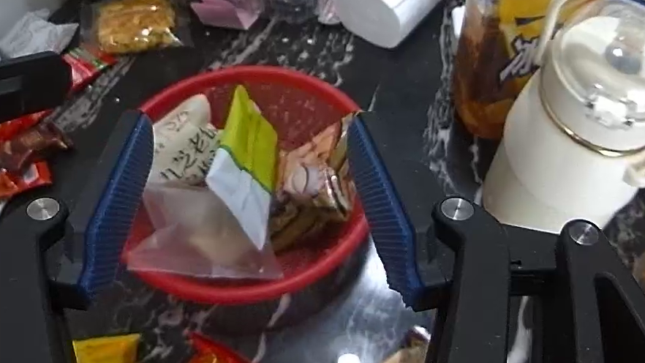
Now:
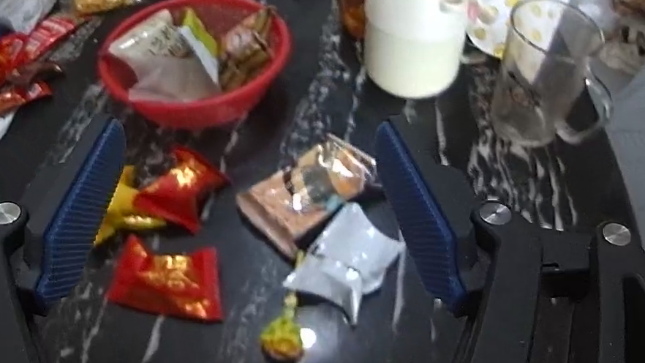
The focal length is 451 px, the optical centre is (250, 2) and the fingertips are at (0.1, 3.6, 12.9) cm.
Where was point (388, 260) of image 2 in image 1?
out of view
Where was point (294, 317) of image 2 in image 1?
out of view
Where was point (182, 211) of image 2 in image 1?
out of view
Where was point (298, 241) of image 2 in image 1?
out of view
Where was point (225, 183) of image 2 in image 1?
out of view
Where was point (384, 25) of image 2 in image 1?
[537, 186]
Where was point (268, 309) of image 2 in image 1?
out of view
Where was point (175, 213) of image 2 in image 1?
out of view
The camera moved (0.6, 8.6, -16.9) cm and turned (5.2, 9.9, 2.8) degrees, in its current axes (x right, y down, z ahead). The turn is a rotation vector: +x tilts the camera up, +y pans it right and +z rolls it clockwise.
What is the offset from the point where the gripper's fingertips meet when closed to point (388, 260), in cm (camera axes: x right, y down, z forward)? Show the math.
Match in image 1: out of view, so can't triangulate
Estimated depth ≈ 25.0 cm
Right of the camera ≈ 9.0 cm
Down from the camera ≈ 16.8 cm
From the fingertips = (right, down, depth) − fingertips = (9.0, 16.8, 25.0) − (0.1, 3.6, 12.9) = (8.9, 13.2, 12.1) cm
Between the fingers? no
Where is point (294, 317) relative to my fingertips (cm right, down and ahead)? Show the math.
Match in image 1: out of view, so can't triangulate
Estimated depth ≈ 22.7 cm
Right of the camera ≈ 2.7 cm
Down from the camera ≈ 19.4 cm
From the fingertips = (right, down, depth) − fingertips = (2.7, 19.4, 22.7) − (0.1, 3.6, 12.9) = (2.6, 15.8, 9.8) cm
Between the fingers? no
